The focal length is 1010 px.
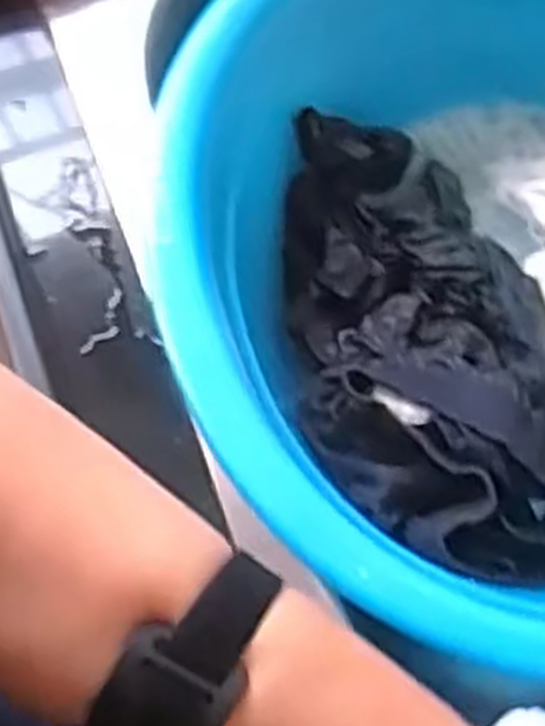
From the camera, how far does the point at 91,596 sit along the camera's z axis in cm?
29.4

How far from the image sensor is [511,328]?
0.630 m

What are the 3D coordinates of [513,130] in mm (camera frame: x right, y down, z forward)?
(172, -165, 713)

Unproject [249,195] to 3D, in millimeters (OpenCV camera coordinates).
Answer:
(-13, -104, 644)

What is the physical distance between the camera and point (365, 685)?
30.8cm

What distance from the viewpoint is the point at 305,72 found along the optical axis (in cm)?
64.7

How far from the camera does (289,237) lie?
0.672 metres

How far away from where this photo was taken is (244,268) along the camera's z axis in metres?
0.640

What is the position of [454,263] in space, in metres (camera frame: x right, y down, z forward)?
(0.116, -0.063, 0.637)

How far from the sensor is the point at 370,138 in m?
0.652

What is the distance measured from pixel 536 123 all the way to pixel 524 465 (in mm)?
283

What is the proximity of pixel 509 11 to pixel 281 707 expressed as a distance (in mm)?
522

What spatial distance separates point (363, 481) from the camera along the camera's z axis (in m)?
0.564

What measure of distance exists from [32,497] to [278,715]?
0.095 meters

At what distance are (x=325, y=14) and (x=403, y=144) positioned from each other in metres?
0.095

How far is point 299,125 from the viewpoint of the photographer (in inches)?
25.71

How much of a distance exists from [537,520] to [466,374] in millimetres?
98
